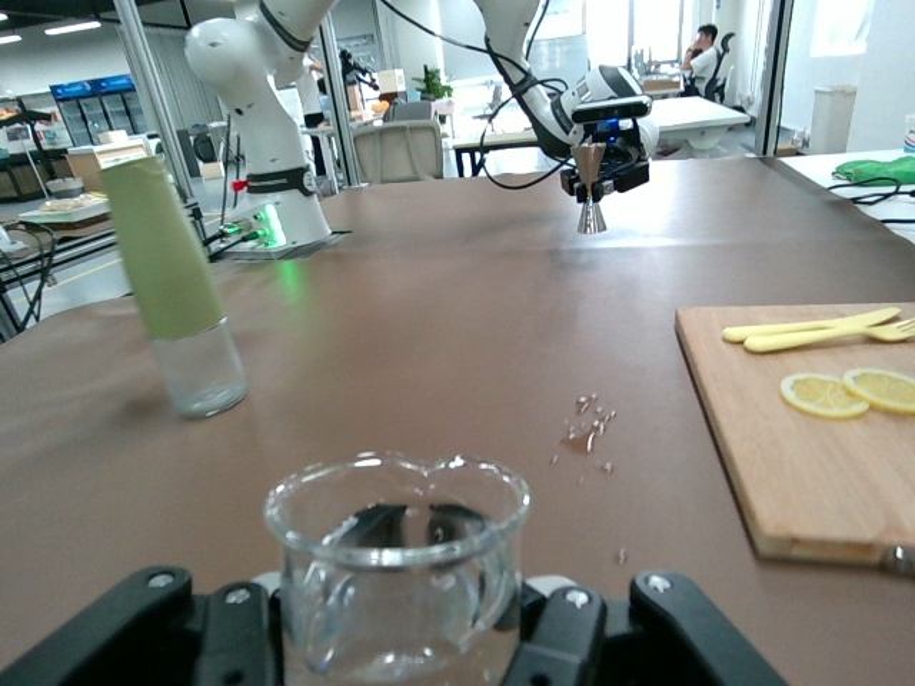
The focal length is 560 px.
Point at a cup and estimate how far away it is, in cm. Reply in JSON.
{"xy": [402, 585], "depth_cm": 9.9}
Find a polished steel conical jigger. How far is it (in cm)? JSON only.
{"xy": [589, 153], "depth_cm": 75.6}
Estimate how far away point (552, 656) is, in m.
0.101
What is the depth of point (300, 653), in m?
0.090
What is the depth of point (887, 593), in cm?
28.4
